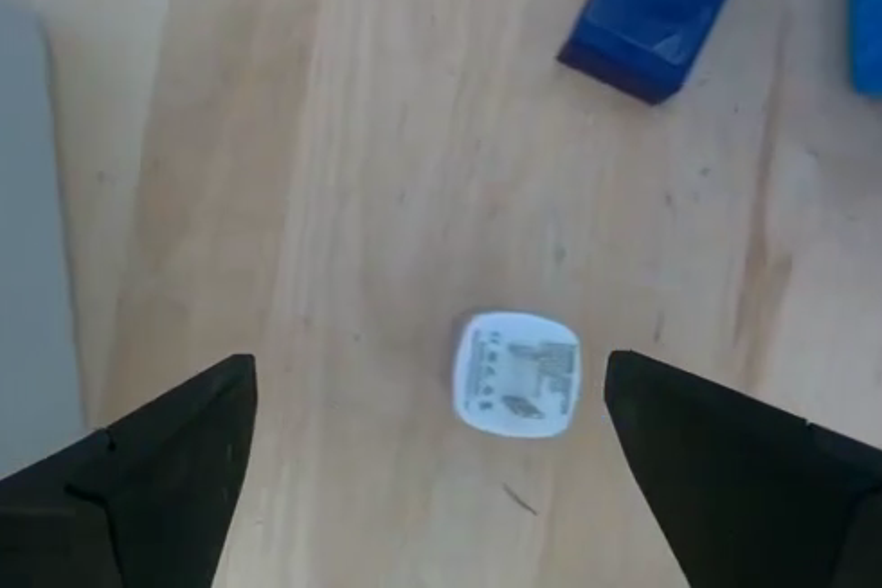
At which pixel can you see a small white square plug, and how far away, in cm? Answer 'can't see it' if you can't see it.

(519, 373), 14 centimetres

